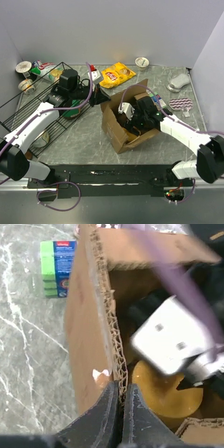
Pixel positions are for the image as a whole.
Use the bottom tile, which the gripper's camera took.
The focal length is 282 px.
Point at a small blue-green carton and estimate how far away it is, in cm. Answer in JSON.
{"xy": [57, 268], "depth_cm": 44.6}
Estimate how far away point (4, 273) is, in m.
0.504
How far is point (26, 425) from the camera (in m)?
0.399
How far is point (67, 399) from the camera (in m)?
0.425
